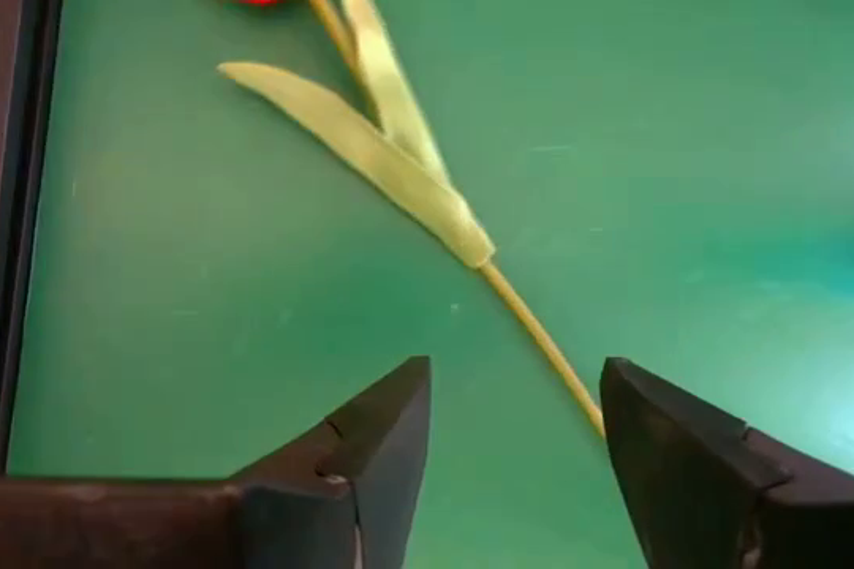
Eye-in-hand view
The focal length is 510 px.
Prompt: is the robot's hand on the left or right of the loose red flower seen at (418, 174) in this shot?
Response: right

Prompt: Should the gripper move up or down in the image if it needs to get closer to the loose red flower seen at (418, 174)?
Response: up

